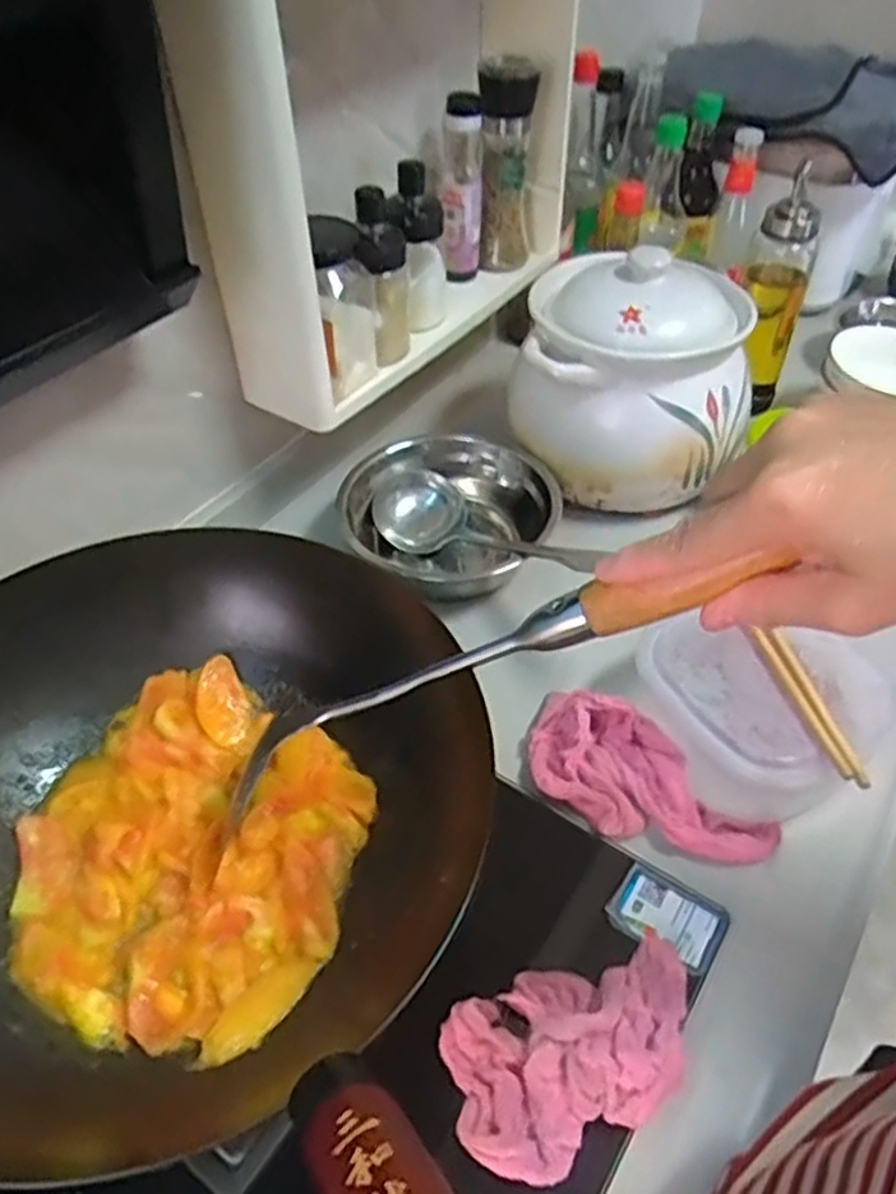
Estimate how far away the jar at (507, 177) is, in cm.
78.3
